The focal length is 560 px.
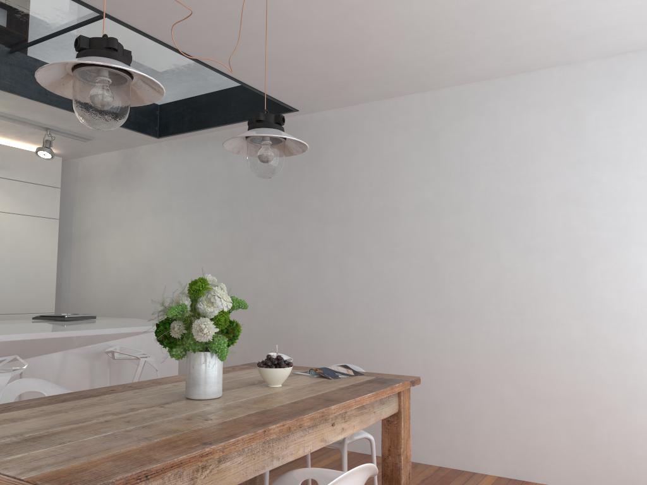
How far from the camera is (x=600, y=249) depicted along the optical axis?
323 cm

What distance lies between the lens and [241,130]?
472 centimetres

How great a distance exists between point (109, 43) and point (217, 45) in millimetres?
1573

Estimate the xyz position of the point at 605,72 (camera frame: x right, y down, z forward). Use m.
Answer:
(1.66, -1.00, 3.30)

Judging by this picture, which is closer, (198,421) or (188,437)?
(188,437)

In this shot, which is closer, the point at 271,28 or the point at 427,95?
the point at 271,28

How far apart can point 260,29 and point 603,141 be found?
207 centimetres

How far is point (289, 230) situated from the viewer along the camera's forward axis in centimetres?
439

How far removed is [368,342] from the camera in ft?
13.0

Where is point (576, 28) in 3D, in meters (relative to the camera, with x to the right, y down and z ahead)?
(1.33, -1.13, 2.94)

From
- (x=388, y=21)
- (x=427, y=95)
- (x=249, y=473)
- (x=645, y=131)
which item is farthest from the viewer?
(x=427, y=95)

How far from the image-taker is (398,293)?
386 cm

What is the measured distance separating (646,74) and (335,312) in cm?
246

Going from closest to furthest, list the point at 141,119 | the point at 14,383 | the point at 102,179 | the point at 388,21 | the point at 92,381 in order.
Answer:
the point at 14,383, the point at 388,21, the point at 92,381, the point at 141,119, the point at 102,179

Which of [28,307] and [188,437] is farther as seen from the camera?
[28,307]

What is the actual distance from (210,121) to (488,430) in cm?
321

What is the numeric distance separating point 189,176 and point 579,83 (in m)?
3.19

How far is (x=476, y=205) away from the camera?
3.63m

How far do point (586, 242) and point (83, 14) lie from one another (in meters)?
3.32

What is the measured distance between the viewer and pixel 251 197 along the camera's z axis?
4.61 meters

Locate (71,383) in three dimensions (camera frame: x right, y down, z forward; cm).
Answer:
(-158, 88, 351)

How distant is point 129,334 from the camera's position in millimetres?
3848

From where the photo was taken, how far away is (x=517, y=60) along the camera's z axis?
3354mm
